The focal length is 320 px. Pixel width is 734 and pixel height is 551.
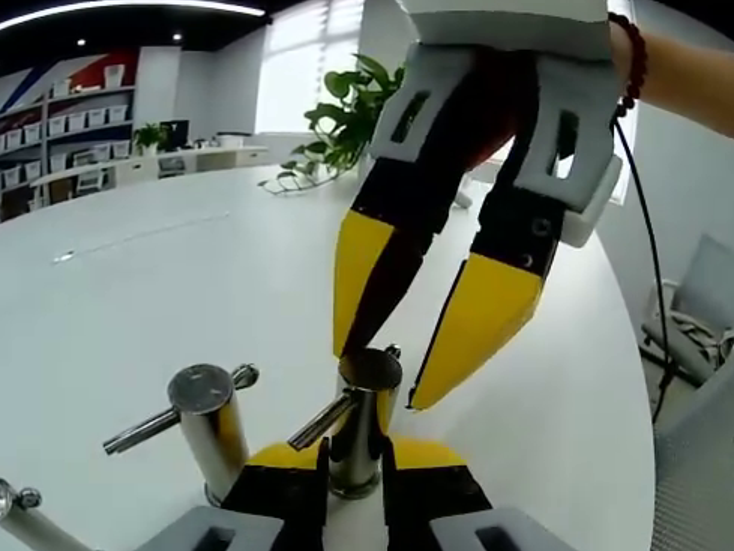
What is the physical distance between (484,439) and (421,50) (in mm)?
183

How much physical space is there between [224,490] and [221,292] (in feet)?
0.610

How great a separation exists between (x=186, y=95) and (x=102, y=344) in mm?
5525

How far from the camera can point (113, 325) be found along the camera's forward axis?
0.179 meters

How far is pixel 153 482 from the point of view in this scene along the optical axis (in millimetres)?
90

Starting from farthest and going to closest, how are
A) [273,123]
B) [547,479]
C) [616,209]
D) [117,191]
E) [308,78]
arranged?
1. [273,123]
2. [308,78]
3. [616,209]
4. [117,191]
5. [547,479]

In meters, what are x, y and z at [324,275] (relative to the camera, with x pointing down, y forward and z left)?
(0.000, 0.297, 0.039)

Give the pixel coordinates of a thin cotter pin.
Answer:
(315, 424)

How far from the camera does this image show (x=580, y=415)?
15.8 centimetres

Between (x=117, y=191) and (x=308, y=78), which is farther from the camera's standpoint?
(x=308, y=78)

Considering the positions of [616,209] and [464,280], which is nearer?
[464,280]

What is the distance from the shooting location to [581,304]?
32.1cm

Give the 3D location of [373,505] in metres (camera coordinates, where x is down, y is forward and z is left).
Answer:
(0.093, 0.105, -0.004)

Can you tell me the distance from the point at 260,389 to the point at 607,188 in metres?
0.176

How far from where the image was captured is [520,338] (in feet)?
0.776

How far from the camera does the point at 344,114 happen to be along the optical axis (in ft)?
2.155

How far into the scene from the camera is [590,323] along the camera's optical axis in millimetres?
276

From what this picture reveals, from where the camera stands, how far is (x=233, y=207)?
503 mm
